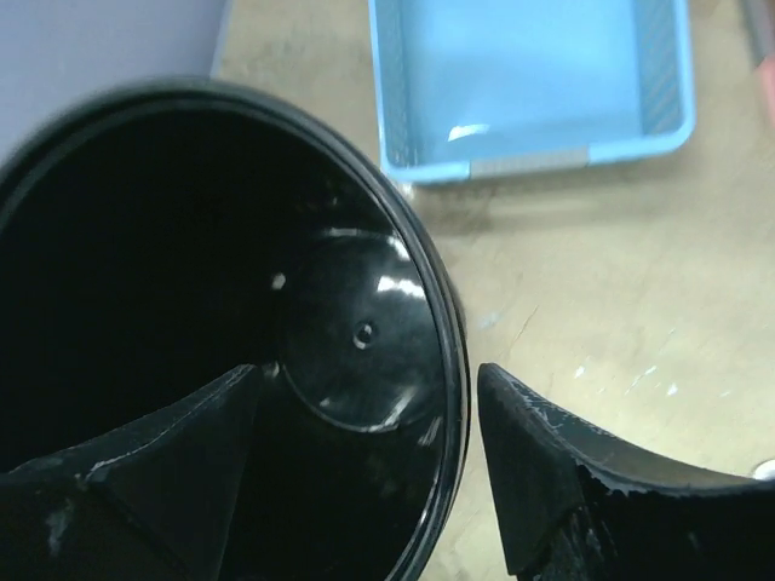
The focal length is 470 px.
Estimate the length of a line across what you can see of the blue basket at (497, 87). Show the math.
Real span ≈ 21.0 cm
Edges: (377, 93), (692, 70)
Apparent span = √((692 − 377)² + (93 − 70)²) = 316 px
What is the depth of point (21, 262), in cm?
21.5
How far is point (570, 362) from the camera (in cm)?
39.6
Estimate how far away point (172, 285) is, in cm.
27.8
